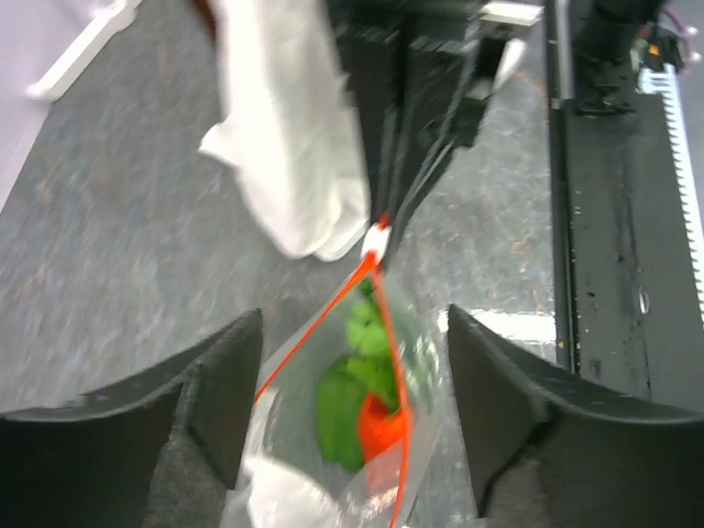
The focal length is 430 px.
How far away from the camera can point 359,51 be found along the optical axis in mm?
161

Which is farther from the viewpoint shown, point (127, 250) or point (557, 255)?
point (127, 250)

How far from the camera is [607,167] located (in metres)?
0.48

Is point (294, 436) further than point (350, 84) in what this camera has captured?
Yes

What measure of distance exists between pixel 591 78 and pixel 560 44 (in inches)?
2.88

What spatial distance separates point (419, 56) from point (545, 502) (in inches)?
5.57

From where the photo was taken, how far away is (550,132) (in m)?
0.51

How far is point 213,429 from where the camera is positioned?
0.10 meters

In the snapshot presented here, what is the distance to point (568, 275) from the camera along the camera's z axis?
1.465ft

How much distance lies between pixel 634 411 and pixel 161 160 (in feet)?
2.02

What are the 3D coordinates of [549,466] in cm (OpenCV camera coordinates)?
(3.1, 3.3, 6.9)

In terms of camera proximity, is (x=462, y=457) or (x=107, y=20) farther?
(x=107, y=20)

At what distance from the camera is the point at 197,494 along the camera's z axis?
3.46 inches

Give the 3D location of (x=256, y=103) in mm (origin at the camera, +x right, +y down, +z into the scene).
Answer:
(-48, -77, 205)

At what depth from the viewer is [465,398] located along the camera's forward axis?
12.1 cm

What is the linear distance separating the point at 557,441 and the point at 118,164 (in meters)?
0.65

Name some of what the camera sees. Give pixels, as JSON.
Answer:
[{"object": "zipper", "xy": [305, 338]}]

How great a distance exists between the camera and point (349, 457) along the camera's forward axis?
0.38 m
